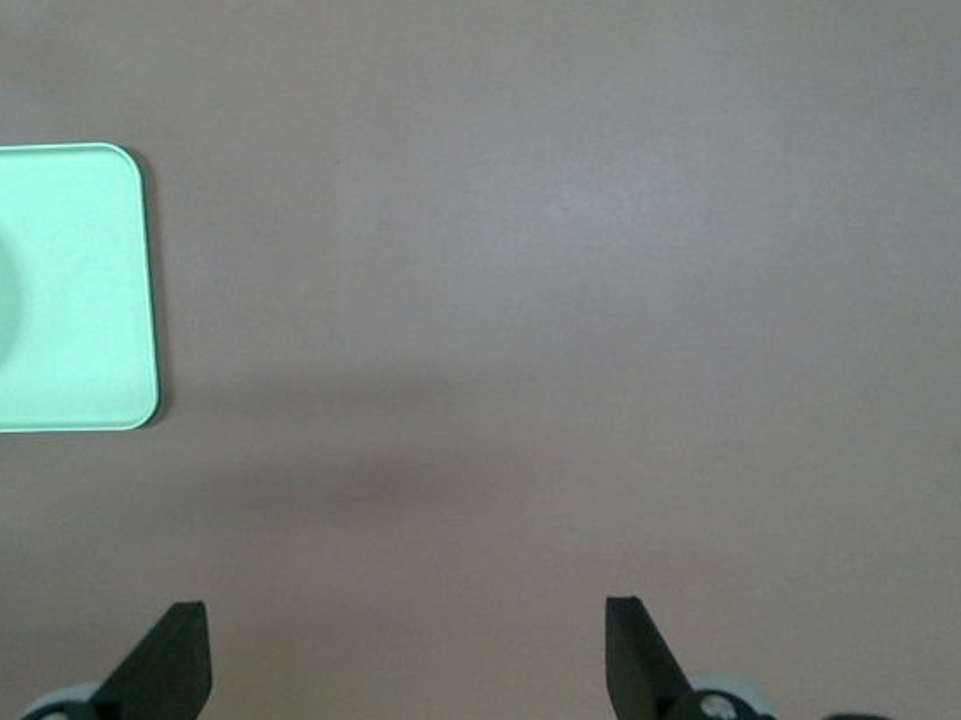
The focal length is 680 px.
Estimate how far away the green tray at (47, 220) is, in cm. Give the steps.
Physical span ≈ 26.5 cm
Opposite edges: (19, 146), (24, 429)
Apparent span = √((24 - 19)² + (429 - 146)²) = 283 px
Depth = focal length · physical span / apparent span = 680 · 26.5 / 283 = 63.7 cm
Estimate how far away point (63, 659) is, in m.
0.676
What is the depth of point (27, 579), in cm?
66.7
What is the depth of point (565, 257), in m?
0.611
